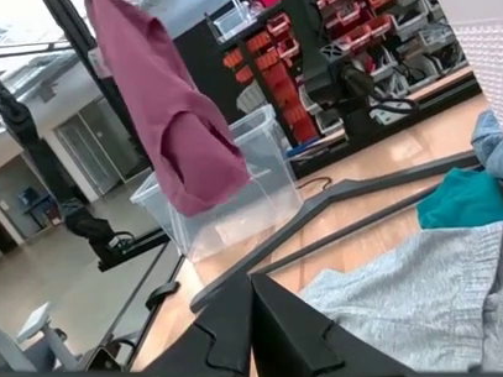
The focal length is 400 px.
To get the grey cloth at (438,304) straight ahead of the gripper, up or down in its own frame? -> down
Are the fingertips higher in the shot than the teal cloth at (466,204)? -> no
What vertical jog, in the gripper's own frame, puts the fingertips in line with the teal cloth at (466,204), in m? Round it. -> down by 0.06m
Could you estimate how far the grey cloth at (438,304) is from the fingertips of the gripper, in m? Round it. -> 0.25m
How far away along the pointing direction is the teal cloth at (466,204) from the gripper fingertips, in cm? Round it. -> 26cm
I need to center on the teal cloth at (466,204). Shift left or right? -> right
